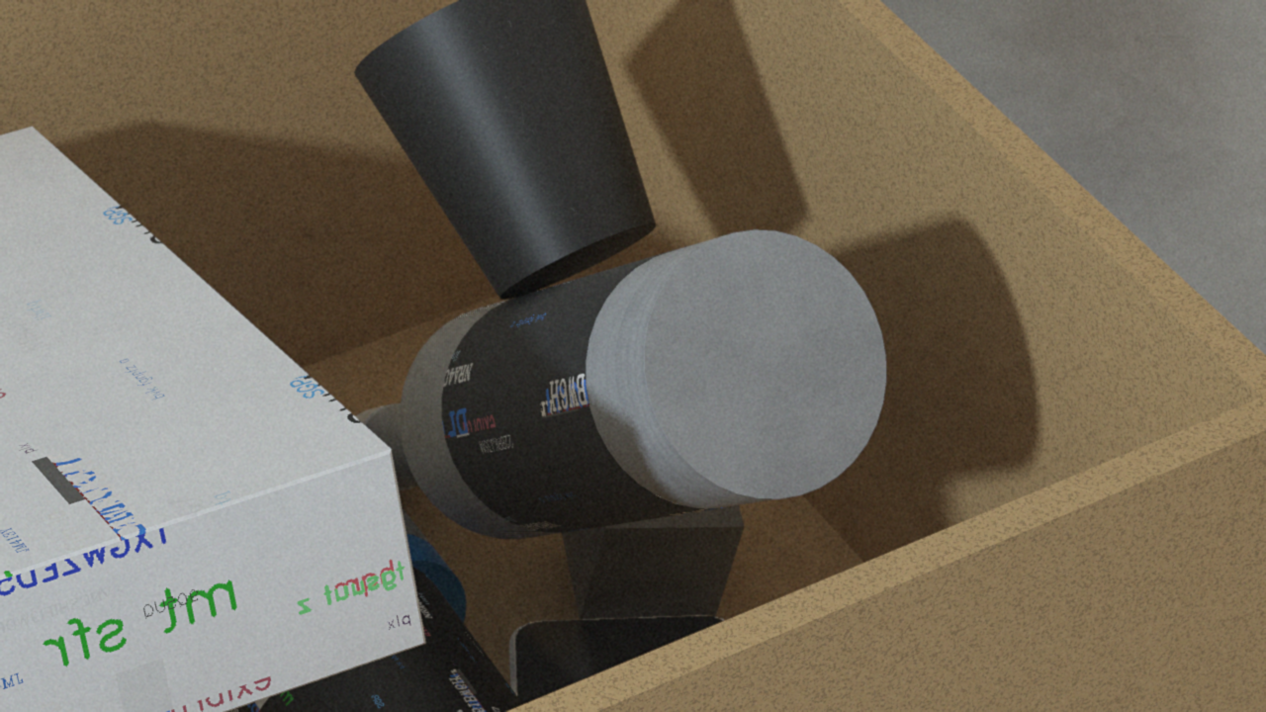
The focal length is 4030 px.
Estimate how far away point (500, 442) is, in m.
1.214
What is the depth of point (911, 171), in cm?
124.9
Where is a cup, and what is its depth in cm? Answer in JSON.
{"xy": [514, 135], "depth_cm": 121.4}
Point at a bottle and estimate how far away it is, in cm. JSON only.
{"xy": [643, 392], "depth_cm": 111.8}
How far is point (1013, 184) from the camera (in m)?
1.195
